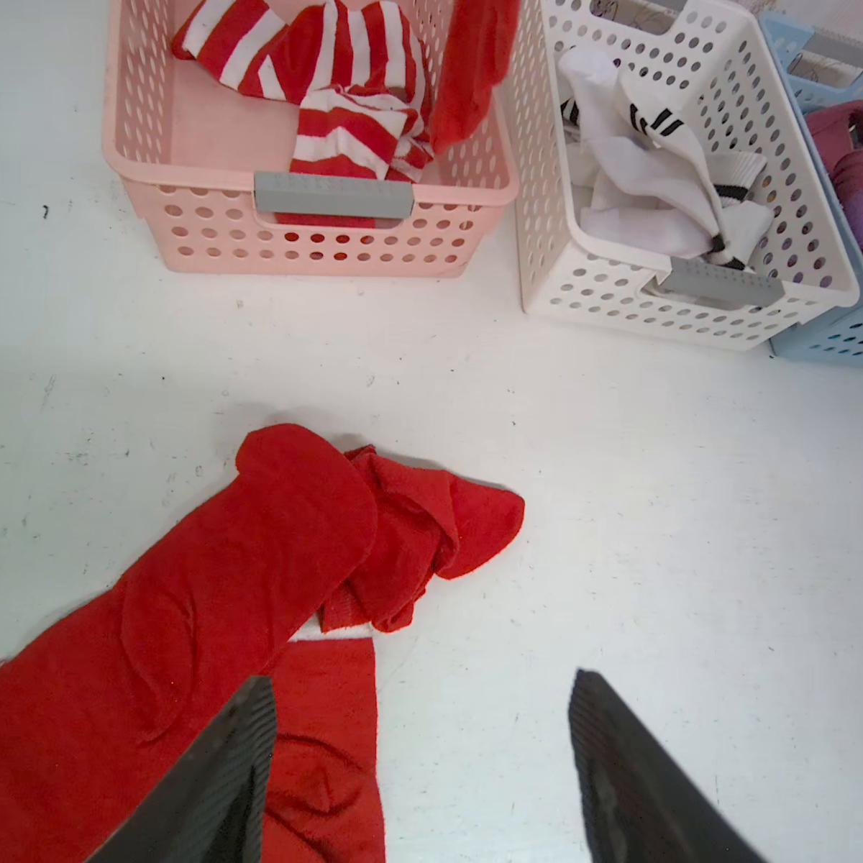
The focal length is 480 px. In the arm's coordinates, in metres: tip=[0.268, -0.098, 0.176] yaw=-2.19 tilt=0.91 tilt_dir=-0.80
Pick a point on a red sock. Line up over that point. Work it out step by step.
Red sock: at (322, 822)
Spot straight below the gripper: (352, 674)
Offset right in the image ~ -0.011 m
Offset up in the image ~ -0.054 m
Image right, in the arm's axes = (cos(yaw), sin(yaw)) = (cos(-2.19), sin(-2.19)) = (-0.580, -0.814)
Image up, in the arm's axes = (-sin(yaw), cos(yaw)) = (0.814, -0.580)
Move = offset right * image right + offset up * image up = -0.011 * (-0.580, -0.814) + (-0.054) * (0.814, -0.580) = (-0.038, 0.040) m
New position = tip + move = (0.268, -0.098) + (-0.038, 0.040) = (0.230, -0.058) m
Length of the move = sqrt((-0.038)**2 + 0.040**2) = 0.055 m
Lined up before moving (within 0.02 m)? 0.055 >= 0.02, so no
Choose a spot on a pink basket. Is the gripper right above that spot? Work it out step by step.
Pink basket: at (193, 136)
Spot straight below the gripper: (352, 674)
Offset right in the image ~ -0.130 m
Offset up in the image ~ 0.314 m
Image right, in the arm's axes = (cos(yaw), sin(yaw)) = (cos(-2.19), sin(-2.19)) = (-0.580, -0.814)
Image up, in the arm's axes = (-sin(yaw), cos(yaw)) = (0.814, -0.580)
Move = offset right * image right + offset up * image up = -0.130 * (-0.580, -0.814) + 0.314 * (0.814, -0.580) = (0.331, -0.076) m
New position = tip + move = (0.268, -0.098) + (0.331, -0.076) = (0.599, -0.174) m
Length of the move = sqrt(0.331**2 + (-0.076)**2) = 0.340 m
Lined up (within 0.02 m)? 0.340 >= 0.02, so no
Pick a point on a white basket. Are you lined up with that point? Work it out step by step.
White basket: at (590, 280)
Spot straight below the gripper: (352, 674)
Offset right in the image ~ 0.131 m
Offset up in the image ~ 0.210 m
Image right, in the arm's axes = (cos(yaw), sin(yaw)) = (cos(-2.19), sin(-2.19)) = (-0.580, -0.814)
Image up, in the arm's axes = (-sin(yaw), cos(yaw)) = (0.814, -0.580)
Move = offset right * image right + offset up * image up = 0.131 * (-0.580, -0.814) + 0.210 * (0.814, -0.580) = (0.095, -0.228) m
New position = tip + move = (0.268, -0.098) + (0.095, -0.228) = (0.363, -0.326) m
Length of the move = sqrt(0.095**2 + (-0.228)**2) = 0.247 m
Lined up (within 0.02 m)? 0.247 >= 0.02, so no
